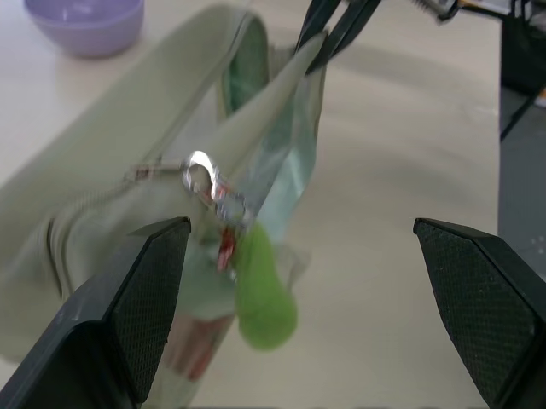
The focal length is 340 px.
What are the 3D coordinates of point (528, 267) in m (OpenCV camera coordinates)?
(0.051, 0.013, 0.067)

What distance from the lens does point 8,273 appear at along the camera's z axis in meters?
0.109

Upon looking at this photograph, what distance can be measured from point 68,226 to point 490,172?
1.374ft

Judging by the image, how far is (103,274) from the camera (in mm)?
67

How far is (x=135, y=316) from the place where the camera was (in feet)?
0.216

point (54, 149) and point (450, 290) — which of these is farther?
point (54, 149)

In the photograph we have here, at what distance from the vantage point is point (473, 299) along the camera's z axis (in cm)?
7.4

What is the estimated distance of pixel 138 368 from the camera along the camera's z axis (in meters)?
0.066

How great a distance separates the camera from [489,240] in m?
0.075

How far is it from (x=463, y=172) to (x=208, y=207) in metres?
0.353

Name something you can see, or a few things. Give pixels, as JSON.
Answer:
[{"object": "keychain", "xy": [260, 290]}]

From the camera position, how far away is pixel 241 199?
0.118m

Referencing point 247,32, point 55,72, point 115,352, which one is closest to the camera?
point 115,352

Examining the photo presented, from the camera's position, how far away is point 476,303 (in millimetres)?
73

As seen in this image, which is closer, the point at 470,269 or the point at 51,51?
the point at 470,269

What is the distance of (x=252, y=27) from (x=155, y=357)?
0.216 metres

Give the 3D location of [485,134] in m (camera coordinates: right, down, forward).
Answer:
(0.267, -0.090, 0.421)

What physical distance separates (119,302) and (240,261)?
7.0cm
